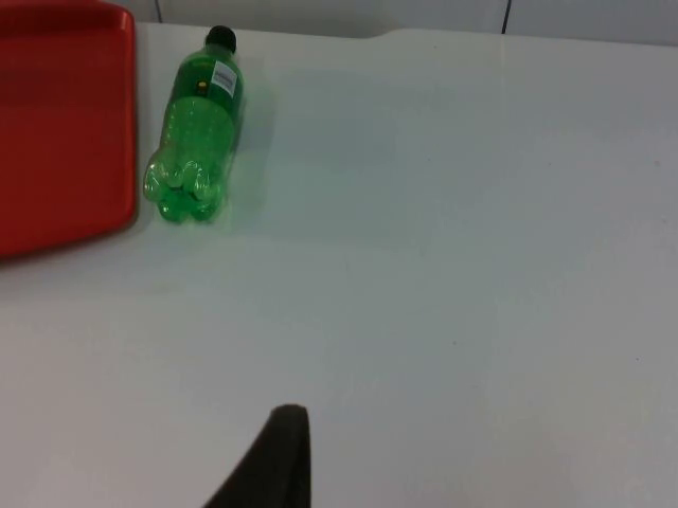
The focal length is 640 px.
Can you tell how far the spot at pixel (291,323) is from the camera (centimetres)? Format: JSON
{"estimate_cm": 46.0}
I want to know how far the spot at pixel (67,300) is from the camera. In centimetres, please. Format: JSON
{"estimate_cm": 47.7}
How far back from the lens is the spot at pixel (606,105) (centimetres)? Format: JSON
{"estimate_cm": 61.9}
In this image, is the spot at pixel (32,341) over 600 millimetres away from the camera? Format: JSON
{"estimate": false}
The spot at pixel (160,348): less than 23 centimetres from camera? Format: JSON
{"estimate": false}
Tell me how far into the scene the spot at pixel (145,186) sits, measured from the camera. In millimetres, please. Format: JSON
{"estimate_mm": 504}
